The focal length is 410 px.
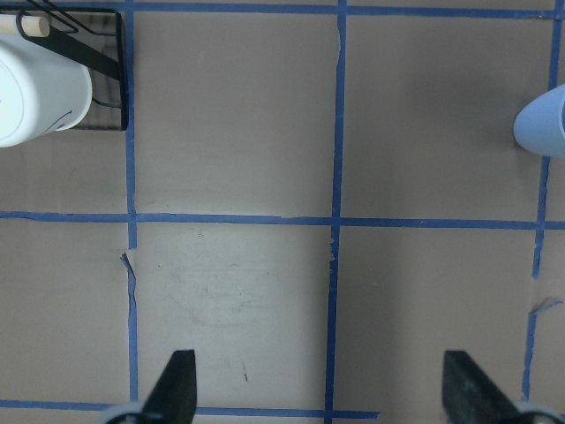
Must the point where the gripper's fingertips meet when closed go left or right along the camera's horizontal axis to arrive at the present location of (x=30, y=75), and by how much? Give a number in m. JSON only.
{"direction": "left", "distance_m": 0.209}

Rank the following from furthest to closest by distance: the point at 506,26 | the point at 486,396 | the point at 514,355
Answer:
1. the point at 514,355
2. the point at 506,26
3. the point at 486,396

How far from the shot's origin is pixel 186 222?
19.07 inches

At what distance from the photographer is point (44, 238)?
48.7 cm

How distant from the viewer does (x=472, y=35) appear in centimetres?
46.1

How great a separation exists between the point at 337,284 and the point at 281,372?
12.9cm

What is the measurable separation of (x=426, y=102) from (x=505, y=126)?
0.10 meters

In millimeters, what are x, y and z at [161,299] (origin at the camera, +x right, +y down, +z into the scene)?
(-149, 103, 493)

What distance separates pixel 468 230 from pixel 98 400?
1.627 ft

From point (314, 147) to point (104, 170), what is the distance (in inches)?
9.72

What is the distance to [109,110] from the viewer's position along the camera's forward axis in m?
0.46

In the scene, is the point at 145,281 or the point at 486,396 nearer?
the point at 486,396

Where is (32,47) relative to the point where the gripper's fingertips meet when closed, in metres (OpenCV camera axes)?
(-0.214, -0.190, 0.164)

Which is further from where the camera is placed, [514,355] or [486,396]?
[514,355]

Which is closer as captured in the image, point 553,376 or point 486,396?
point 486,396

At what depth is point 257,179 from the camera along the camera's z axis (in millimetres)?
479

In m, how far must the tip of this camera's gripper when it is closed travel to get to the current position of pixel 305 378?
0.37

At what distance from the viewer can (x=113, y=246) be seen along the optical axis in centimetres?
48.8

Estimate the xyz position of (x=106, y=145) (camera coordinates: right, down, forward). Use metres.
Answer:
(-0.208, -0.080, 0.476)

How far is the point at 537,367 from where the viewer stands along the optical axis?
0.50m

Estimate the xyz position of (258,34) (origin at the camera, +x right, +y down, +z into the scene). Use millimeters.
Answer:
(-30, -203, 463)

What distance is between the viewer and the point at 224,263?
0.49m

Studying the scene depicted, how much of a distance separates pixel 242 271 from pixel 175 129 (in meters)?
0.18

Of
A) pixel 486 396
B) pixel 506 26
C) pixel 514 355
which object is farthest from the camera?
pixel 514 355

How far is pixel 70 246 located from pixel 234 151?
0.746 feet

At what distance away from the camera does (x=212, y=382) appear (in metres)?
0.50

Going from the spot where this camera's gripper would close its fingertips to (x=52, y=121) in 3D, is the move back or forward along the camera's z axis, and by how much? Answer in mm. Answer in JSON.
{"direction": "forward", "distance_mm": 192}
